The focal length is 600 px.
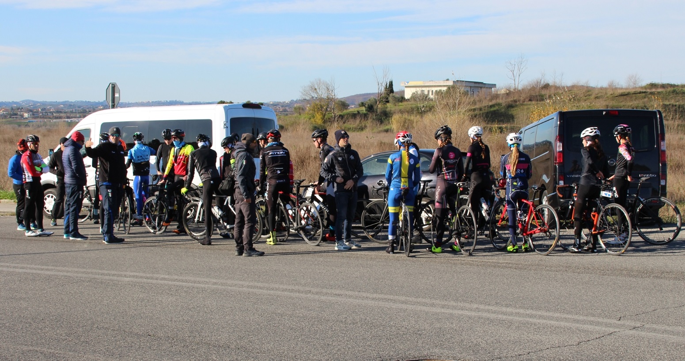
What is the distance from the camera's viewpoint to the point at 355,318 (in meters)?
5.86

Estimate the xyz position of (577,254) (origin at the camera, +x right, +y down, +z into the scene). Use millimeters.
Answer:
(3607, 1130, 9211)

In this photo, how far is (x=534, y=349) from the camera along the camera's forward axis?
4898mm

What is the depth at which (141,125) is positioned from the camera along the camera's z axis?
14.4 m

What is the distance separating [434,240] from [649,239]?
141 inches

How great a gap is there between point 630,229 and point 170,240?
25.6 feet

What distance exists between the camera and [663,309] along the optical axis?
6066mm

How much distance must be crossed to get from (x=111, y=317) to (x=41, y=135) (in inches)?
1440

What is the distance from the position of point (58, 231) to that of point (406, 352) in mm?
9898

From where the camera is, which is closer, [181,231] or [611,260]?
[611,260]

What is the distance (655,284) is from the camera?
7.14 meters

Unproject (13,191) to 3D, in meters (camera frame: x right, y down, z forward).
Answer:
(-11.48, 0.40, 20.97)

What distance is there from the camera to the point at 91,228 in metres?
12.9

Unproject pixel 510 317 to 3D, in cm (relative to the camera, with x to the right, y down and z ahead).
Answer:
(163, 133, 583)

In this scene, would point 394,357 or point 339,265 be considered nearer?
point 394,357

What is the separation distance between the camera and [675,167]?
72.2ft

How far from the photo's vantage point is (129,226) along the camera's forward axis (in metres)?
12.1

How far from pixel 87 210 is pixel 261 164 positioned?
18.4 feet

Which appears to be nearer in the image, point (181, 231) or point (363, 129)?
point (181, 231)

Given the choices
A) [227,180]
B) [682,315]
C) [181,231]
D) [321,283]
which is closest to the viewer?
[682,315]

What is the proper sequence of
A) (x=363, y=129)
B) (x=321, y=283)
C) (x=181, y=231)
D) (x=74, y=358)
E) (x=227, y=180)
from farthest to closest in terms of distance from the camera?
(x=363, y=129)
(x=181, y=231)
(x=227, y=180)
(x=321, y=283)
(x=74, y=358)

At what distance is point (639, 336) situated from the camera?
206 inches

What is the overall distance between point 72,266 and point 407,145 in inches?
207
